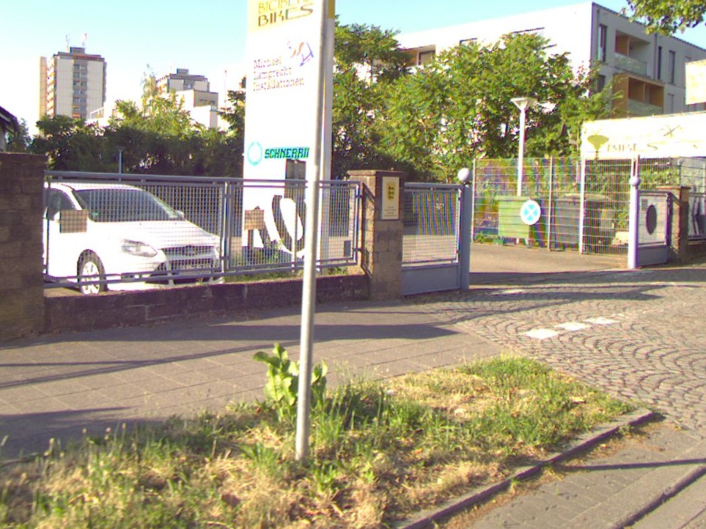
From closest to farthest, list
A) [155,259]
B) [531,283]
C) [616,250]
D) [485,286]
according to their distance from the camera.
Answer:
[155,259] → [485,286] → [531,283] → [616,250]

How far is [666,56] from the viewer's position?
55.5 meters

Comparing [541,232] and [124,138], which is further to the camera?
[124,138]

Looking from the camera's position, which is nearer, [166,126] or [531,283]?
[531,283]

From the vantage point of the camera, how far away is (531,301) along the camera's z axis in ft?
33.2

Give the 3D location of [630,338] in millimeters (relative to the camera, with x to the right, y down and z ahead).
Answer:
(2680, 685, 7998)

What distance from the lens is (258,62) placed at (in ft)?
37.6

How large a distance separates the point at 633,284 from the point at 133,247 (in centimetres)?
823

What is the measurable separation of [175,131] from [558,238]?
3344 centimetres

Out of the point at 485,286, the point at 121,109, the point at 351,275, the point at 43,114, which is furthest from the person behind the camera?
the point at 43,114

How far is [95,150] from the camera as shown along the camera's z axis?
62.6 meters

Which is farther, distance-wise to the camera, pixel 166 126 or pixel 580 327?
pixel 166 126

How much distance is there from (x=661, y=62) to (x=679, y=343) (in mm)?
52846

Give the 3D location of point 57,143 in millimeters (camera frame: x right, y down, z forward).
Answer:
(-29878, -11757, 69623)

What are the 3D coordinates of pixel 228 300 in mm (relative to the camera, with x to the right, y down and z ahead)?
(-1319, 375, 7661)

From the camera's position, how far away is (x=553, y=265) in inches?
617

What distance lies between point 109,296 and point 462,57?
22023mm

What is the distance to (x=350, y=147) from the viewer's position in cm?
3361

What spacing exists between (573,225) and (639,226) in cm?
344

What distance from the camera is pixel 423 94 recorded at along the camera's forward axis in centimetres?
2632

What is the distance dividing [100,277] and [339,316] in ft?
8.90

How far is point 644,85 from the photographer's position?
51430 mm

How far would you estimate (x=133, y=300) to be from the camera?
6.80 meters
